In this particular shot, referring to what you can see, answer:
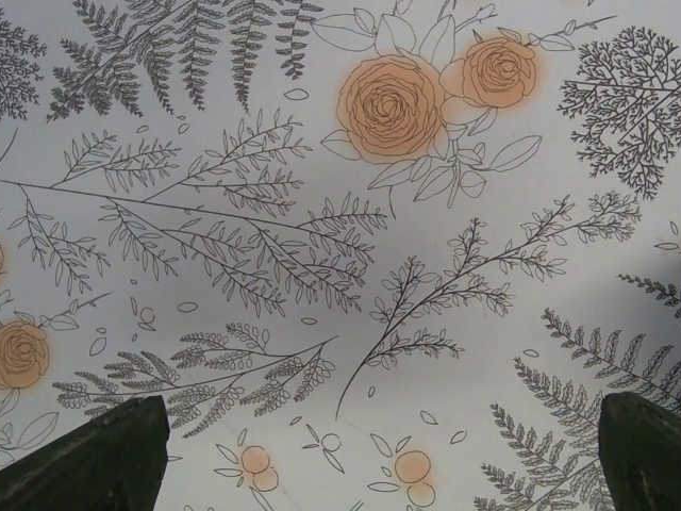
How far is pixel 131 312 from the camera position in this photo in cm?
18.2

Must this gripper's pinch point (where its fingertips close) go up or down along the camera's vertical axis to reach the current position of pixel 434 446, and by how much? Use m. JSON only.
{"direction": "down", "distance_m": 0.033}

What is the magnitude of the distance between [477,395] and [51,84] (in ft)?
0.67

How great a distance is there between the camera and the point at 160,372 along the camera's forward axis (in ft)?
0.59

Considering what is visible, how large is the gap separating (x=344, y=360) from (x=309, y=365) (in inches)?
0.52

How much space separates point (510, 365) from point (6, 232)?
0.20 m

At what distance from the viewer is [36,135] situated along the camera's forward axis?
0.19m

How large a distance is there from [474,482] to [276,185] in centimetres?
12.8

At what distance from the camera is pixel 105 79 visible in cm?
18.9

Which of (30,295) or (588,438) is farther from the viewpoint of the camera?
(30,295)

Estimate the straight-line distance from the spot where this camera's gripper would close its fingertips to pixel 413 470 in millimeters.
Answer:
81

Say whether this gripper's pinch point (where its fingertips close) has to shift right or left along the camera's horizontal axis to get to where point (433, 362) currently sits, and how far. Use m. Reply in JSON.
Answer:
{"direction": "right", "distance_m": 0.025}

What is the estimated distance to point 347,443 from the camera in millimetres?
166

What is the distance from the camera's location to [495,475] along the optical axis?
157 mm

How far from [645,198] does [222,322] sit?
158 millimetres

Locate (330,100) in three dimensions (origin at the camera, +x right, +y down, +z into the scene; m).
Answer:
(-0.003, -0.058, 0.173)

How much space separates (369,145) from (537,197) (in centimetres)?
6.3

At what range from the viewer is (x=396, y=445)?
0.535 ft

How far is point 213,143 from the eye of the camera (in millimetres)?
180

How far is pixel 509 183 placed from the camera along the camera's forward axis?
0.16 meters

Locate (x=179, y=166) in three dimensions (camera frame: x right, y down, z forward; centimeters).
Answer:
(-6.2, -3.4, 18.2)

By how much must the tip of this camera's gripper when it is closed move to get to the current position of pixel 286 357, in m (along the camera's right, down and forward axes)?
(-0.028, 0.003, 0.076)

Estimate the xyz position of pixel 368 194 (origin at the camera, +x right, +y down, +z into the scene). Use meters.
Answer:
(0.011, -0.022, 0.169)

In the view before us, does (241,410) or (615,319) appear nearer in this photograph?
(615,319)

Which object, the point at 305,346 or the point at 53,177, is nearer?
the point at 305,346
